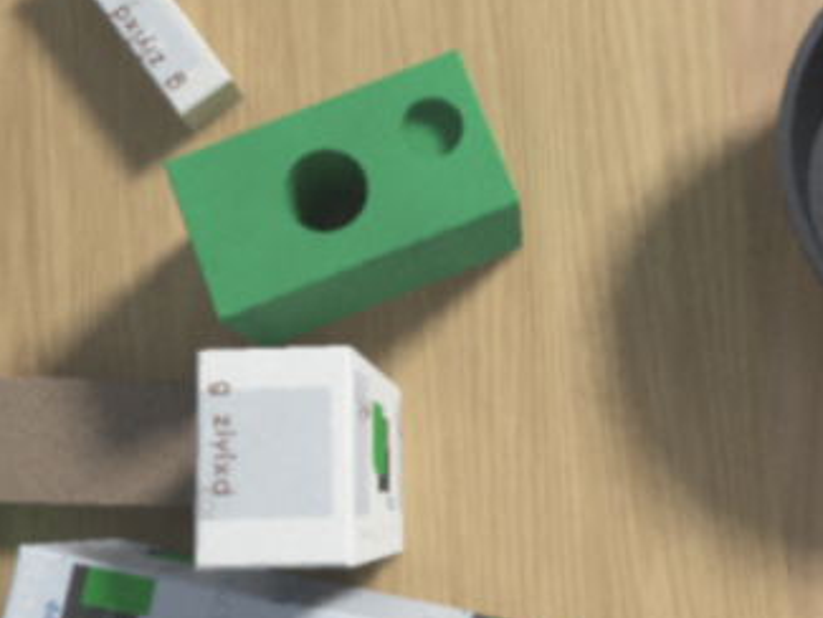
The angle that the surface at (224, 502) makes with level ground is 0°.
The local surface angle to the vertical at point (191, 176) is 90°.
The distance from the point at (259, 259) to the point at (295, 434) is 2.6 in.
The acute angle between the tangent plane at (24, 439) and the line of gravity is 90°.
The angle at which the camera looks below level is 81°.
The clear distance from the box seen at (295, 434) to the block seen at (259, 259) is 0.5 in.
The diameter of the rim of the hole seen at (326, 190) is 0.8 in.
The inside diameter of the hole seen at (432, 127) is 0.6 in.
